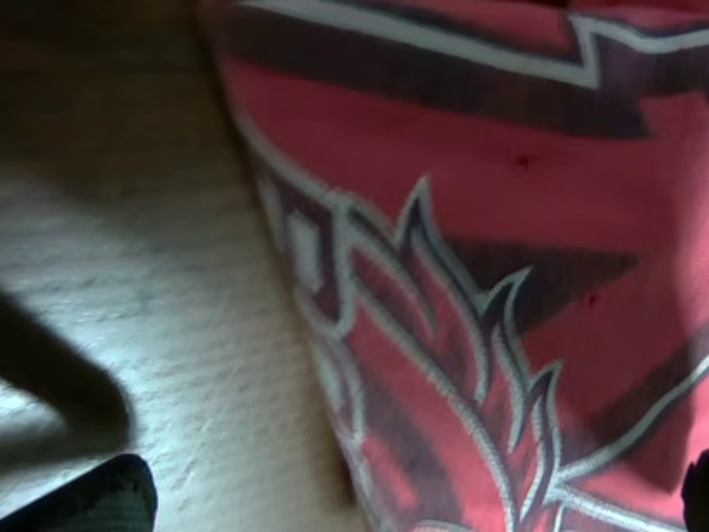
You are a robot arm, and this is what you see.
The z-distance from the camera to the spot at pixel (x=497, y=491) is 9 cm.
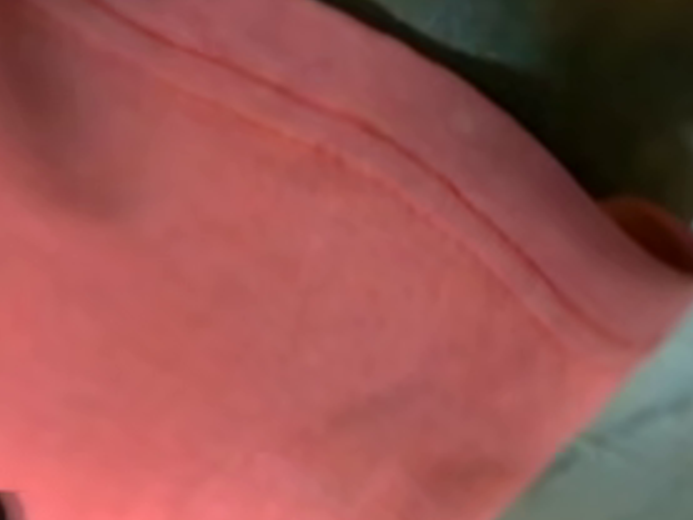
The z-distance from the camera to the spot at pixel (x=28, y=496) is 17 cm.
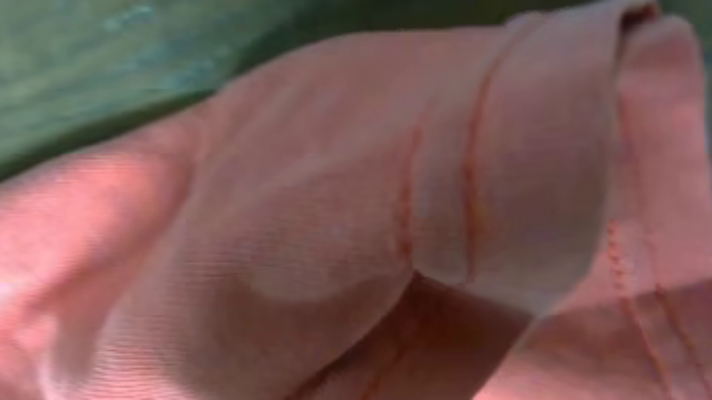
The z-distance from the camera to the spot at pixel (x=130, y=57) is 12 cm.
